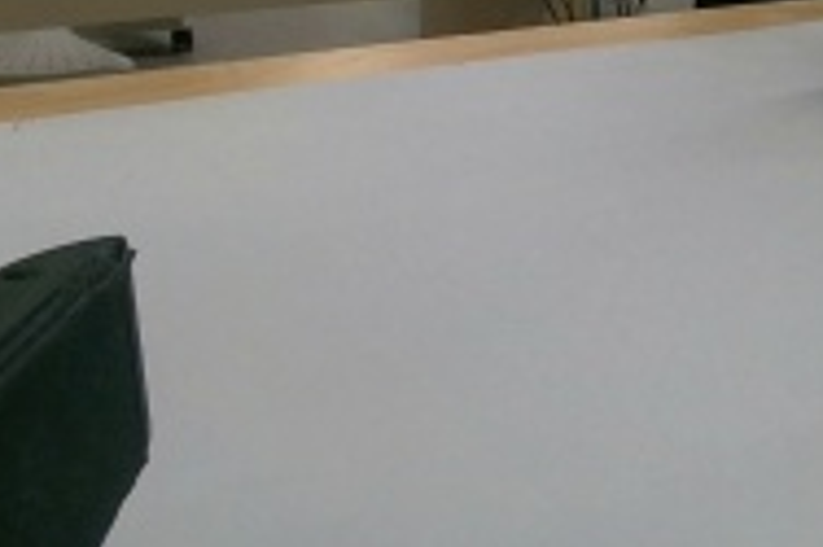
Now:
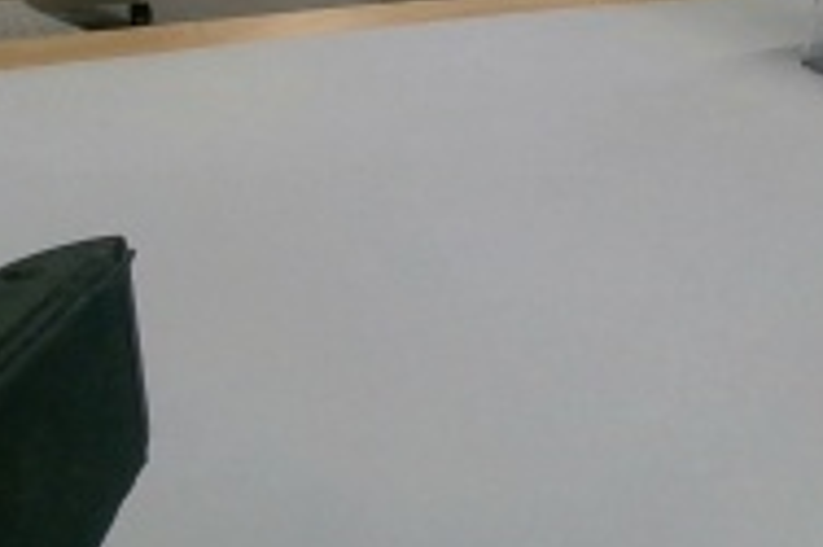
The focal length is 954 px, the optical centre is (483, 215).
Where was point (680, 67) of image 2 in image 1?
[728, 107]
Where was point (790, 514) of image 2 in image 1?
out of view
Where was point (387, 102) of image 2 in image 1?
[422, 149]
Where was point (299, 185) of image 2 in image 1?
[330, 242]
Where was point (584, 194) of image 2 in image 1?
[629, 250]
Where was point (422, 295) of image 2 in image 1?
[457, 366]
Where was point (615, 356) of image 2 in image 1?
[664, 437]
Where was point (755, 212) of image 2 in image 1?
[812, 269]
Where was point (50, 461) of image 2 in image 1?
on the gripper
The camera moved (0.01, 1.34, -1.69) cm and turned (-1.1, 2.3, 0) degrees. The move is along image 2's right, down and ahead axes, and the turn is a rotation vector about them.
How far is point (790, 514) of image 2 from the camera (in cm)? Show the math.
Match in image 1: out of view, so can't triangulate
Depth by eye ~ 22.0 cm
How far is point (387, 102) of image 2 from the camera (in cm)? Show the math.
Match in image 1: (422, 149)
Lens distortion: small
Without the rotation = (422, 149) rotated by (1.1, -2.3, 0) degrees = (383, 130)
Parallax in y = 130 - 102 = 28 px
Pixels from centre = 130 - 215 = -85 px
Depth = (focal length * move down - pixels from centre * move ahead) / parallax = (954 * 1.34 - (-85) * (-1.69)) / 28 = (1278.36 - 143.65) / 28 = 1134.71 / 28 = 40.5 cm
